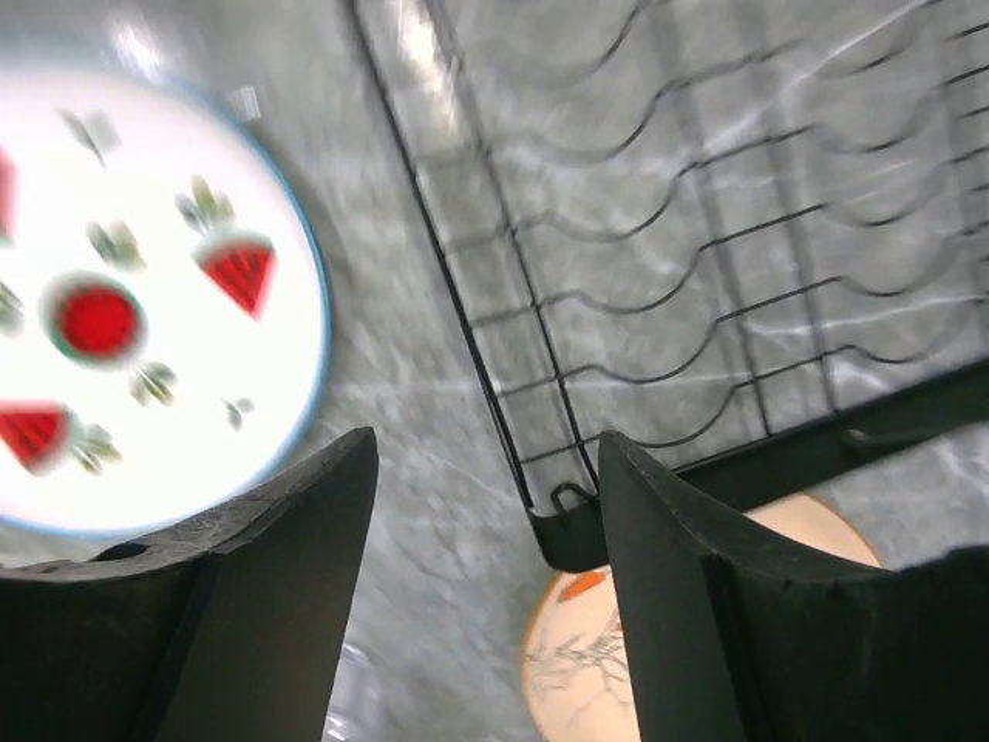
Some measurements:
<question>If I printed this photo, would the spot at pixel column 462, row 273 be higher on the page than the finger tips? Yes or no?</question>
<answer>Yes.</answer>
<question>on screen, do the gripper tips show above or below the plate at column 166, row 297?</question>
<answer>Below.</answer>
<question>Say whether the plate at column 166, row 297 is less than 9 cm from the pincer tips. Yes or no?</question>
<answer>No.</answer>
